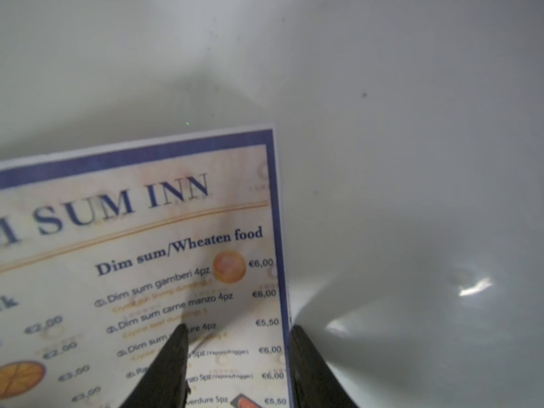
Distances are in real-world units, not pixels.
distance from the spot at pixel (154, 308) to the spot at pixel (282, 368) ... 5.9 centimeters
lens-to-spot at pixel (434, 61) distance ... 6.0 centimeters
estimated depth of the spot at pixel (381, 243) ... 7.4 centimeters
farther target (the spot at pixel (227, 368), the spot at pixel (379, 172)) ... the spot at pixel (227, 368)
